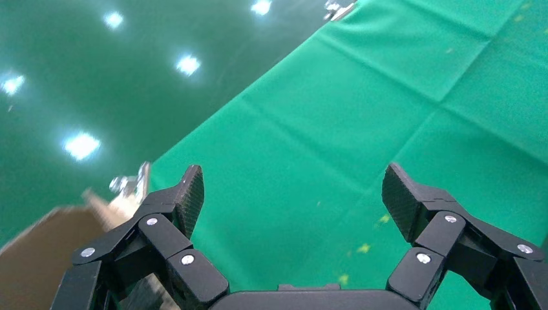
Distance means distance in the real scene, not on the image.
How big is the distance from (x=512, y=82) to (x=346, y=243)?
51.5 centimetres

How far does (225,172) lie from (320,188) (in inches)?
7.03

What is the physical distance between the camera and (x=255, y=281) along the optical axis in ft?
1.447

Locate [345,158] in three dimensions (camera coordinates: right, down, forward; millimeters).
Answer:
(134, 0, 534)

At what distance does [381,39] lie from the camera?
0.668 metres

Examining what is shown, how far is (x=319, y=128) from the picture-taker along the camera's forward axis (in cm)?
56.4

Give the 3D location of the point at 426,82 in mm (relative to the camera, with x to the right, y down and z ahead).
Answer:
(330, -166, 608)

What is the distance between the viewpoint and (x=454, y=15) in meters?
0.702

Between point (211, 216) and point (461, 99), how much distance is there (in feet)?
1.840

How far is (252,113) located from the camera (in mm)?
578

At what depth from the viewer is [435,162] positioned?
525mm

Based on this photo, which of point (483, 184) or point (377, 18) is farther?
point (377, 18)

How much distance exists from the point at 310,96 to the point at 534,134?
1.456ft

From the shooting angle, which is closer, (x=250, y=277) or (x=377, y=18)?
(x=250, y=277)

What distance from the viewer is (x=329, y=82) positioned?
0.616 meters

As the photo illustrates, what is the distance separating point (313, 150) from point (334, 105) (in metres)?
0.116

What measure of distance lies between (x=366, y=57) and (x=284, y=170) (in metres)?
0.342

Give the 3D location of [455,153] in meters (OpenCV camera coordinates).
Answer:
(0.345, -0.010, 0.533)

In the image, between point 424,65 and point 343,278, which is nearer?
point 343,278

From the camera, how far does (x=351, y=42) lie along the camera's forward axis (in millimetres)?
666

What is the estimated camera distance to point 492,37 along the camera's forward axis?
666 mm
